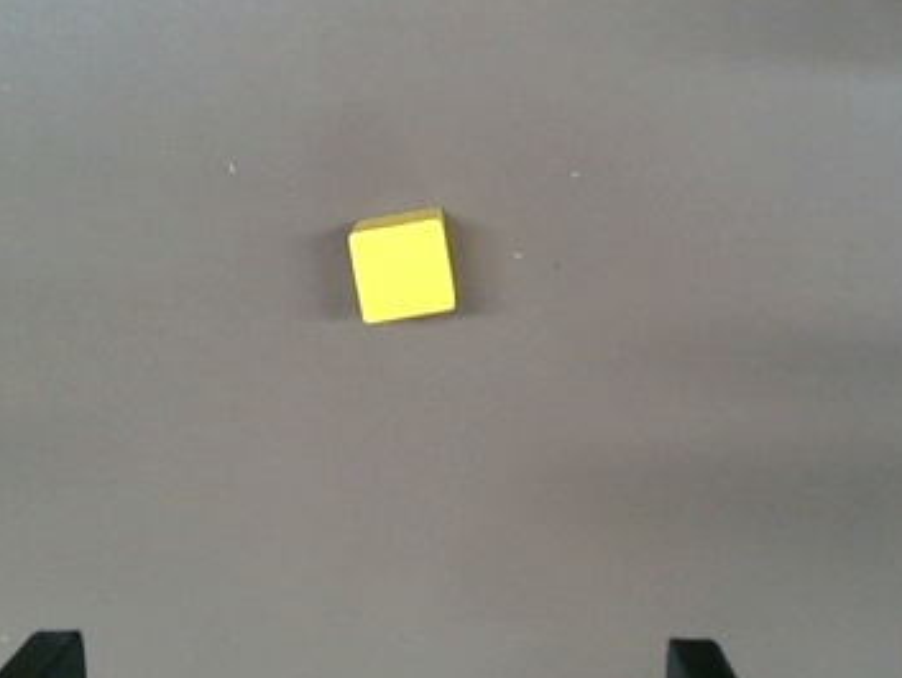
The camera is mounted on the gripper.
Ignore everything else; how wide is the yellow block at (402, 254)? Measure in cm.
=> 4.8 cm
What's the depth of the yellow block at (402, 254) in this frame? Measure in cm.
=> 51.5 cm
